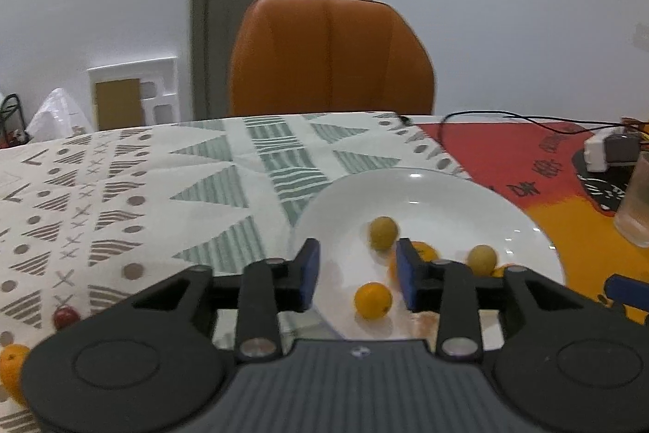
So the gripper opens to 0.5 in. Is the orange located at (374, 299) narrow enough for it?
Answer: no
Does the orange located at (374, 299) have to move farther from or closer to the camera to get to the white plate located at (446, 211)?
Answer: farther
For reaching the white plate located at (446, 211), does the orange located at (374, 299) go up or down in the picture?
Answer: up
